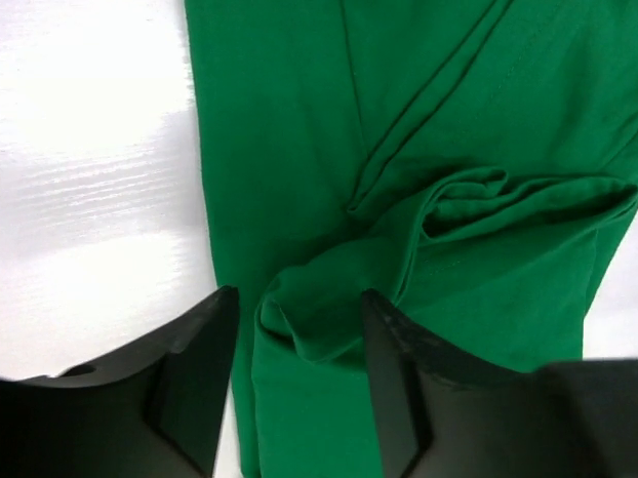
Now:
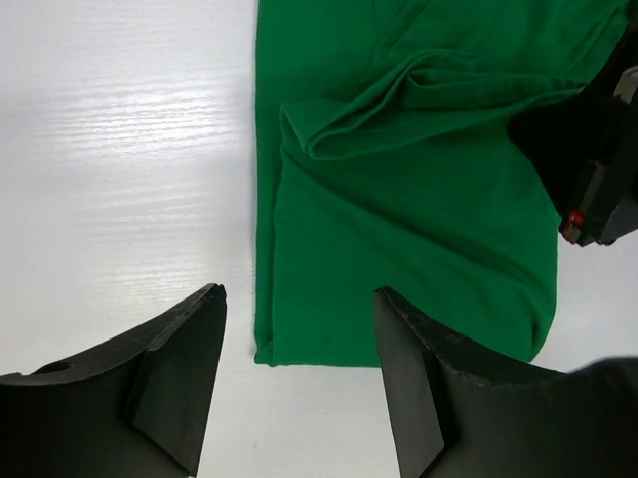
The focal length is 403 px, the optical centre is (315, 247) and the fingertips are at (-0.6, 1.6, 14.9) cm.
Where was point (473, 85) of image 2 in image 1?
[496, 219]
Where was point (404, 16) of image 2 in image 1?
[404, 127]
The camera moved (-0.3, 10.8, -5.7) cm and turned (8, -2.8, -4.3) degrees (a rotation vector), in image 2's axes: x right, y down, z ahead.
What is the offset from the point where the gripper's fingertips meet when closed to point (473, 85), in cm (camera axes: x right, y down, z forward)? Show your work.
In image 1: (496, 219)
Lens distortion: small
Corrected for the turn = (496, 219) rotated by (-8, 2.8, 4.3) degrees = (520, 290)
Parallax in y = 290 - 85 = 205 px
Pixels from centre = 290 - 247 = 43 px
Depth = (focal length * move down - pixels from centre * move ahead) / parallax = (403 * 10.8 - 43 * (-5.7)) / 205 = (4352.4 - (-245.1)) / 205 = 4597.5 / 205 = 22.4 cm
Right of the camera ~ 8.9 cm
Down from the camera ~ -9.1 cm
From the fingertips = (right, down, depth) - fingertips = (8.9, -9.1, 22.4) - (-0.6, 1.6, 14.9) = (9.5, -10.7, 7.5) cm
Between the fingers? no
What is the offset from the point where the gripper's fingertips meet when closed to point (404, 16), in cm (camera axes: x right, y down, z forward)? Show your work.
In image 1: (404, 127)
Lens distortion: small
Corrected for the turn = (404, 127) rotated by (-8, 2.8, 4.3) degrees = (428, 193)
Parallax in y = 193 - 16 = 177 px
Pixels from centre = 193 - 247 = -54 px
Depth = (focal length * move down - pixels from centre * move ahead) / parallax = (403 * 10.8 - (-54) * (-5.7)) / 177 = (4352.4 - 307.8) / 177 = 4044.6 / 177 = 22.9 cm
Right of the camera = (x - centre x) * depth / focal length = (404 - 315) * 22.9 / 403 = 5.1 cm
Down from the camera = (y - centre y) * depth / focal length = (16 - 247) * 22.9 / 403 = -13.1 cm
From the fingertips = (right, down, depth) - fingertips = (5.1, -13.1, 22.9) - (-0.6, 1.6, 14.9) = (5.7, -14.7, 8.0) cm
Between the fingers? no
